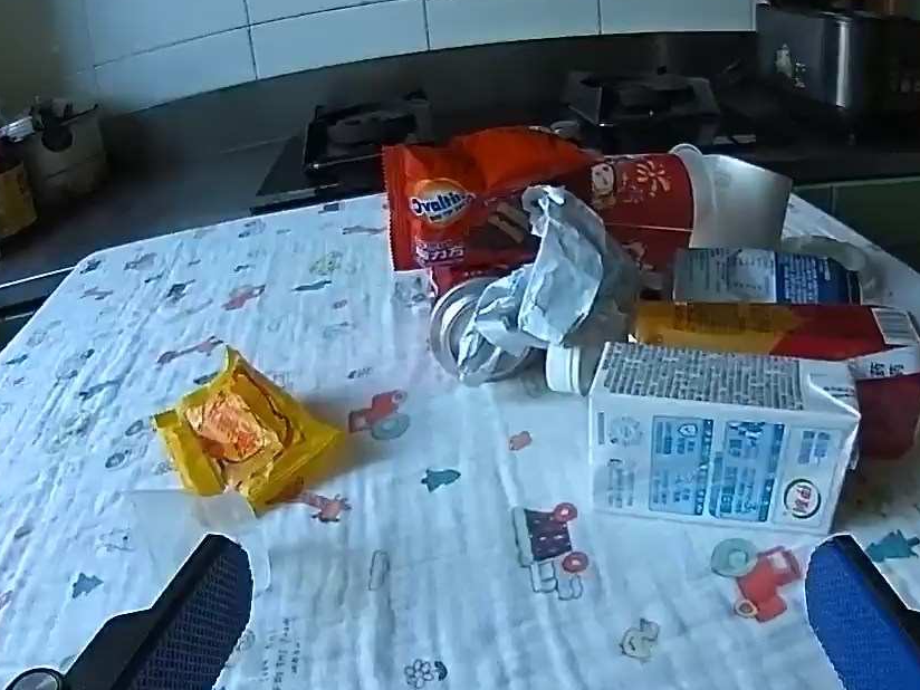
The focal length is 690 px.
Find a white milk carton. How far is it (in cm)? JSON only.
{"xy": [693, 435], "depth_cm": 25.7}
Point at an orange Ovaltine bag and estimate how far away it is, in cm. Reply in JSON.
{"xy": [458, 219], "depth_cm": 34.2}
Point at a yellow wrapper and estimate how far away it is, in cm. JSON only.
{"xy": [241, 430], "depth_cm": 33.6}
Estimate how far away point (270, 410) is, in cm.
33.2
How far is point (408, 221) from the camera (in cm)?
34.8
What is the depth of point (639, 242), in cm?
39.4
